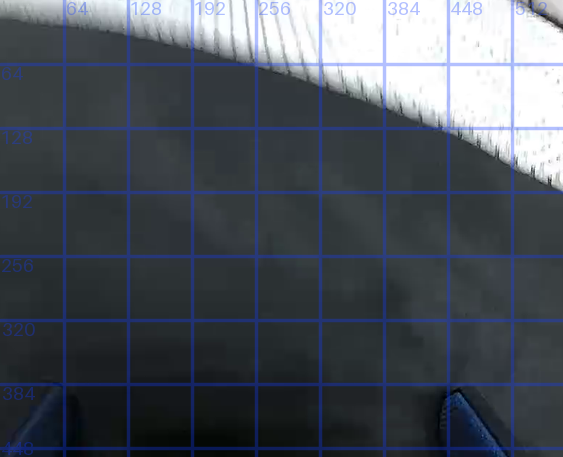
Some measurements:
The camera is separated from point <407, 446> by 11.6 centimeters.
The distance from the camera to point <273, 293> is 13.0 centimeters.
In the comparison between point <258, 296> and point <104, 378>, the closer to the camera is point <104, 378>.
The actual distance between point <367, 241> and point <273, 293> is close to 3.8 centimeters.
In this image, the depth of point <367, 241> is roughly 14.7 centimeters.
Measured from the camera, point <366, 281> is 13.8 centimeters away.
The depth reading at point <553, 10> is 39.5 centimeters.
